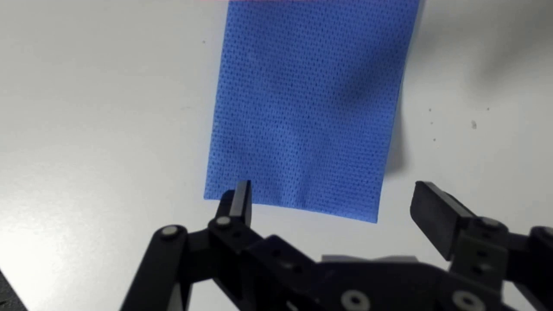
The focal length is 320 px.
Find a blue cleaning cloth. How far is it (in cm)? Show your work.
Pixel: (313, 55)
Endpoints: (218, 86), (395, 111)
Span in pixels = √((395 − 218)² + (111 − 86)²) = 179 px
Physical span ≈ 13.2 cm
Depth = focal length × physical span ÷ span in pixels = 320 × 13.2 ÷ 179 = 23.6 cm
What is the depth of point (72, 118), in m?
0.222
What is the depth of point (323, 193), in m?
0.246
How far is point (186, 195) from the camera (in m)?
0.243
